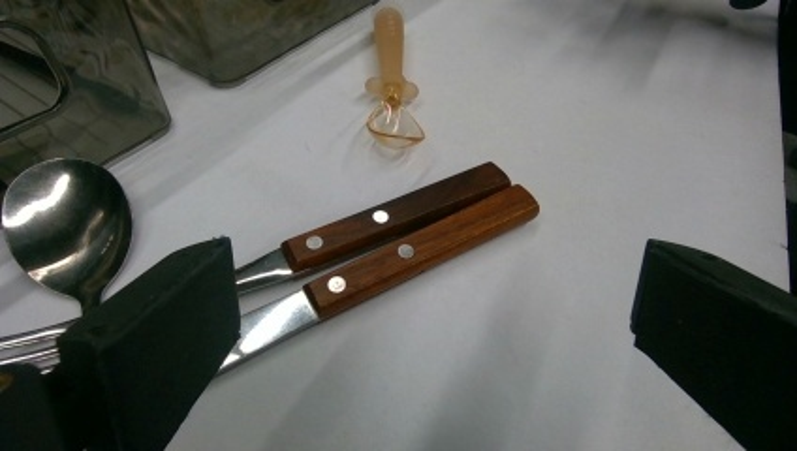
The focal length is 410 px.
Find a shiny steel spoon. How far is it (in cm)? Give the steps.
Position in the image: (62, 220)
Edge pixels: (8, 188), (122, 256)
Size in the image = √((122 − 8)² + (256 − 188)²) = 133 px
True size ≈ 4.2 cm
Distance from the camera = focal length × true size ÷ size in the image = 410 × 4.2 ÷ 133 = 12.9 cm
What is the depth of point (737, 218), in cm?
19.1
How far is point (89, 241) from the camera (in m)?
0.14
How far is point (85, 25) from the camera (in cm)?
13.6
